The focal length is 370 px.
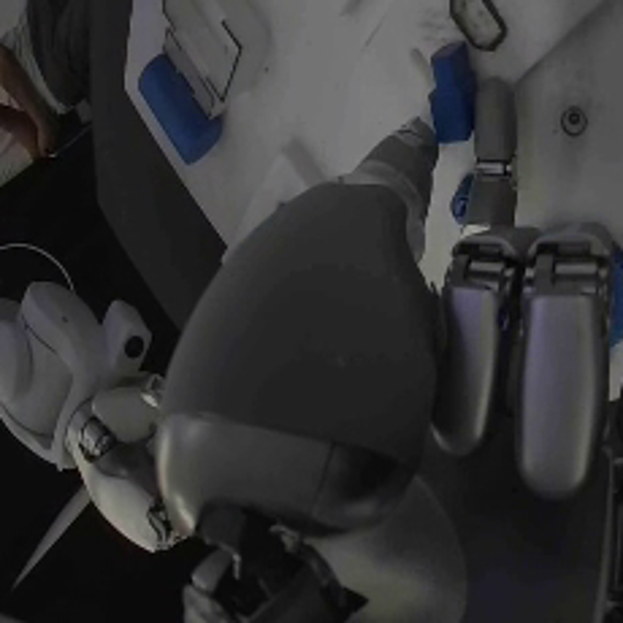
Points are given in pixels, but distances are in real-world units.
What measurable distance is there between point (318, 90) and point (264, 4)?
0.158ft

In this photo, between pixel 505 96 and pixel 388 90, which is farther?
pixel 388 90

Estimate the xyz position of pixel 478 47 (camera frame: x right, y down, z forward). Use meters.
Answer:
(0.057, -0.074, 0.105)

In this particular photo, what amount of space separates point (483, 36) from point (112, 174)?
0.50 metres

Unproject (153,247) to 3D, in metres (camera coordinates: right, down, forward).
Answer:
(-0.214, -0.058, 0.483)

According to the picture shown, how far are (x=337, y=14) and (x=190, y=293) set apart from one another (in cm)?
37.4

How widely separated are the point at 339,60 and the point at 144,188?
0.32 m

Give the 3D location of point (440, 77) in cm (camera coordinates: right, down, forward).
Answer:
(4.2, -6.4, 10.8)

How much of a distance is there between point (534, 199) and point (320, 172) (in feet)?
0.38

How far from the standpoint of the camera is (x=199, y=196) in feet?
1.02

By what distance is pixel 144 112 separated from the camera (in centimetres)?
30.3

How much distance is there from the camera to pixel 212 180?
283 millimetres

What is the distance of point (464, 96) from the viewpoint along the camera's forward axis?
4.31 inches

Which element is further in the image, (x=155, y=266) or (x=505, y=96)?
(x=155, y=266)

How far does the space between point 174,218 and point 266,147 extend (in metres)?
0.20

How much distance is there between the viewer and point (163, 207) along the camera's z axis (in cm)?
38.8

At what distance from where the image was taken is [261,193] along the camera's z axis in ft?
0.75

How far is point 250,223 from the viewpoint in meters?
0.25

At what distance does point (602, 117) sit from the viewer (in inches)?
3.72

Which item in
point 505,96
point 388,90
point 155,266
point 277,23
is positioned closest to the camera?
point 505,96

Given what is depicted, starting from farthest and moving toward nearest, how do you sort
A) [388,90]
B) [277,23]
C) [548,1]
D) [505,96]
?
1. [277,23]
2. [388,90]
3. [505,96]
4. [548,1]

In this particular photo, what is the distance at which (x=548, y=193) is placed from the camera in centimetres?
12.6

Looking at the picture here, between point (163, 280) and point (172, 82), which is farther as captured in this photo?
point (163, 280)
